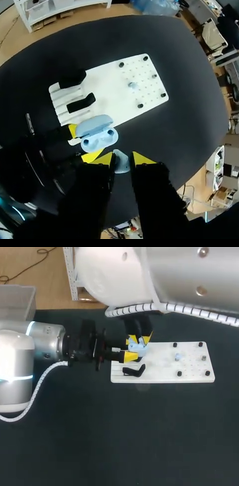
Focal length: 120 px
* **the spot at (38, 65) z distance from camera:** 9.2 inches
* **less depth (the spot at (64, 25) vs the spot at (68, 68)):** the spot at (68, 68)
* **depth at the spot at (51, 152):** 9.6 inches
